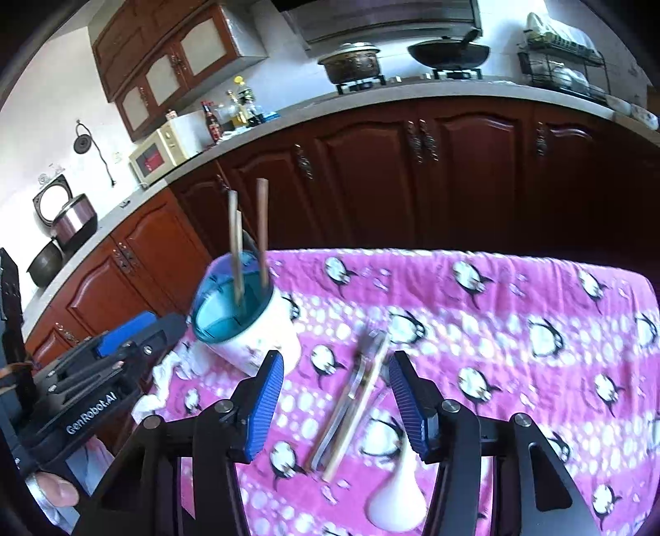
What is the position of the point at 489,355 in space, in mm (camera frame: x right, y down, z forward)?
(186, 74, 255)

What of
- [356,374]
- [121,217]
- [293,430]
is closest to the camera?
[293,430]

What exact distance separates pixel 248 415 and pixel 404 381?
61 mm

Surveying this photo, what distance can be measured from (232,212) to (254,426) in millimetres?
281

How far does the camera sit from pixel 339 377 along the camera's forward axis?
304mm

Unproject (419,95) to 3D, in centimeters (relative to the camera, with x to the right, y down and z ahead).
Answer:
(25.5, -58.1, 54.9)

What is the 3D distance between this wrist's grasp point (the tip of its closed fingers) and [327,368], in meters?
0.20

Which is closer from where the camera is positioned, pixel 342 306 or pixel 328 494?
pixel 328 494

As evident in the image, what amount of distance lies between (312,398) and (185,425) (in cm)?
23.9

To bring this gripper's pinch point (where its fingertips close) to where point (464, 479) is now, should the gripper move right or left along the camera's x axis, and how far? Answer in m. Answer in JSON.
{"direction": "right", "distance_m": 0.032}

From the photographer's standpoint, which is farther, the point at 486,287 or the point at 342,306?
the point at 342,306

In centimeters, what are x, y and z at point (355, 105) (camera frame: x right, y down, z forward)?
(7.1, -57.8, 62.9)

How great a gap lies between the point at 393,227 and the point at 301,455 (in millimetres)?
873

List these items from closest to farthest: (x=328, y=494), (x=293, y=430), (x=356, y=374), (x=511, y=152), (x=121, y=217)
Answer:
(x=328, y=494), (x=293, y=430), (x=356, y=374), (x=511, y=152), (x=121, y=217)

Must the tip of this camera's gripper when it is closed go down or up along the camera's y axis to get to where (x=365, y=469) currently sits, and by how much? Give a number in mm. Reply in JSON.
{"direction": "down", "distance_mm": 144}

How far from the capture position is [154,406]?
1.034 ft

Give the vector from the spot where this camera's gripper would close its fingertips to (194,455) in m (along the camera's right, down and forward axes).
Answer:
(-0.041, 0.010, -0.076)

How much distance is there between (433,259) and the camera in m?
0.33

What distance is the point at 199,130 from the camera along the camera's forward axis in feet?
3.75

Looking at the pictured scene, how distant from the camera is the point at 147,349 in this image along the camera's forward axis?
120 millimetres

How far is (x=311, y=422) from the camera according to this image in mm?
270

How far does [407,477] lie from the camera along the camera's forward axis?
0.629ft

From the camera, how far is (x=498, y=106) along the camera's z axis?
49.0cm

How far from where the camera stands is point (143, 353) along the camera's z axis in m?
0.12

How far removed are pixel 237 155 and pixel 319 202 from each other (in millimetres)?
395

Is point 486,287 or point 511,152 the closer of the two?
point 486,287

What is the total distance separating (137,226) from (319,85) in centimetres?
115.7
